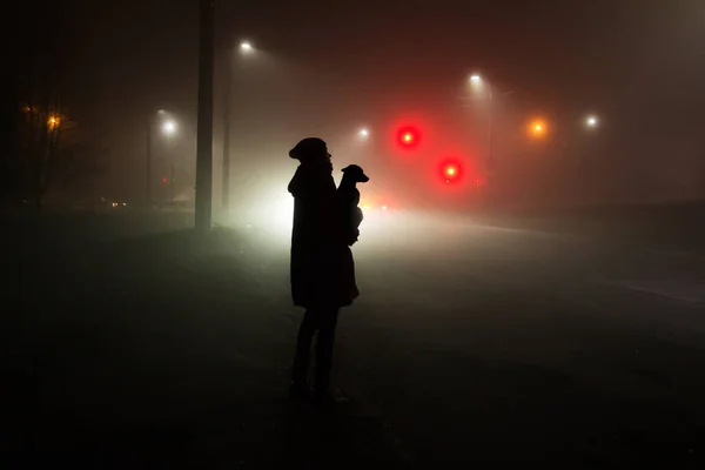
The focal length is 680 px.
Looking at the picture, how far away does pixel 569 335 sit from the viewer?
27.4ft

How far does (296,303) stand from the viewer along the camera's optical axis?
5141 millimetres

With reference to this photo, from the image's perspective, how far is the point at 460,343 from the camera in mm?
7777

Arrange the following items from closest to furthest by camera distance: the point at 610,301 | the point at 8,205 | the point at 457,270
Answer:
the point at 610,301, the point at 457,270, the point at 8,205

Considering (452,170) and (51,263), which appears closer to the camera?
(51,263)

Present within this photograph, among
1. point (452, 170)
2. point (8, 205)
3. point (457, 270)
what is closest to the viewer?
point (457, 270)

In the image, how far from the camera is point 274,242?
21.4 meters

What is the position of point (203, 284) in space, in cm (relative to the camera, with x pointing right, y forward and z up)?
(-247, 1133, -83)

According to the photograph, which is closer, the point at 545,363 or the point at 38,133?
the point at 545,363

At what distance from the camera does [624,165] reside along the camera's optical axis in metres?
67.5

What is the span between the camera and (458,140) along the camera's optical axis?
66750 millimetres

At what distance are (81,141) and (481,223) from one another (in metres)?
27.2

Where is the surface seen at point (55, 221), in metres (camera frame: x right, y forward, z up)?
(-11.53, 26.48, 0.53)

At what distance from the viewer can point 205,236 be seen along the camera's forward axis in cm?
1577

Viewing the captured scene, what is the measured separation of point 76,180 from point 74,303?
136 ft

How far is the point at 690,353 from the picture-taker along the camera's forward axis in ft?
24.6

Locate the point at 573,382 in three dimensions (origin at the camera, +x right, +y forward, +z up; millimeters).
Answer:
(2003, 6160, -1333)

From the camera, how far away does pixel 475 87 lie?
35.1m

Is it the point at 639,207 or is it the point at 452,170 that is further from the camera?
the point at 639,207

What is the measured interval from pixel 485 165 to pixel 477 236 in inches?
370

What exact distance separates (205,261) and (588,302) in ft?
24.7

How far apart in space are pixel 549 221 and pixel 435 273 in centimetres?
2194

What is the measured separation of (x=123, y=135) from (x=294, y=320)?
67.7m
